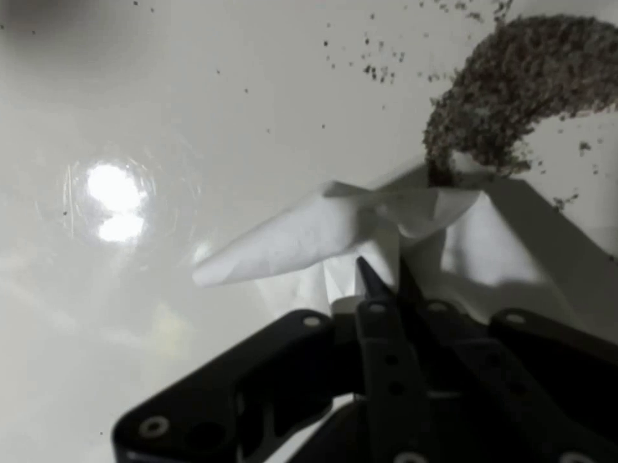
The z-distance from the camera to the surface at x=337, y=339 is 0.122m.
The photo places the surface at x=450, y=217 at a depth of 0.155m.
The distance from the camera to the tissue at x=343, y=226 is 0.148m.
